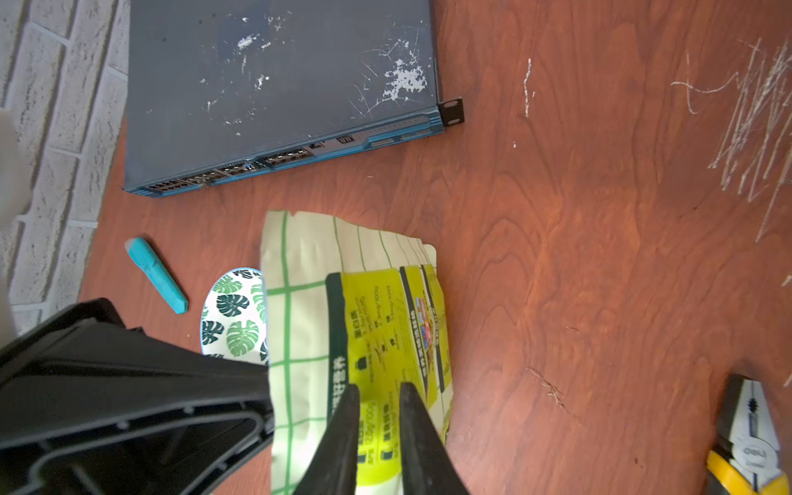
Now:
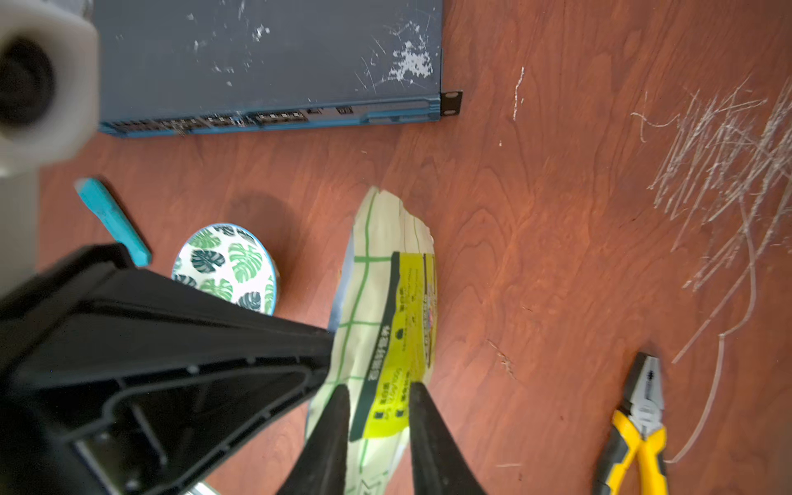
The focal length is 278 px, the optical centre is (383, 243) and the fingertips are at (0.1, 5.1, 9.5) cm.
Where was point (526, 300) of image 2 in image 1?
[569, 318]
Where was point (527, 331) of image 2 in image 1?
[575, 354]
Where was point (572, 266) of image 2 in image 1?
[622, 272]
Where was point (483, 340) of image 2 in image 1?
[523, 368]
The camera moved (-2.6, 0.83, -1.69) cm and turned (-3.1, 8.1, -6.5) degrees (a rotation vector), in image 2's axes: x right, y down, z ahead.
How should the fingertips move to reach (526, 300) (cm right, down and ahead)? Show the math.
Match in image 1: (569, 318)
Lens distortion: small
Without the rotation = (569, 318) rotated by (3.1, -8.1, 6.5) degrees = (507, 314)
Parallax in x = 507 - 526 = -19 px
Pixels from centre = 507 - 383 = 124 px
Depth = (focal length * move right - pixels from centre * move ahead) / parallax = (278 * (-2.6) - 124 * (-1.69)) / (-19) = (-722.8 - (-209.56)) / (-19) = -513.24 / (-19) = 27.0 cm
Right of the camera ≈ 13.9 cm
Down from the camera ≈ 5.3 cm
From the fingertips = (right, down, depth) - fingertips = (13.9, 5.3, 27.0) - (0.1, 5.1, 9.5) = (13.8, 0.2, 17.5) cm
Between the fingers? no
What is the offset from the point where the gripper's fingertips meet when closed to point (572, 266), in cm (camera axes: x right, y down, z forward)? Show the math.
Match in image 1: (622, 272)
Lens distortion: small
Without the rotation = (622, 272) rotated by (3.1, -8.1, 6.5) degrees = (556, 277)
Parallax in x = 556 - 572 = -16 px
Pixels from centre = 556 - 383 = 173 px
Depth = (focal length * move right - pixels from centre * move ahead) / parallax = (278 * (-2.6) - 173 * (-1.69)) / (-16) = (-722.8 - (-292.37)) / (-16) = -430.43 / (-16) = 26.9 cm
Right of the camera ≈ 18.4 cm
Down from the camera ≈ 2.1 cm
From the fingertips = (right, down, depth) - fingertips = (18.4, 2.1, 26.9) - (0.1, 5.1, 9.5) = (18.3, -3.0, 17.4) cm
Between the fingers? no
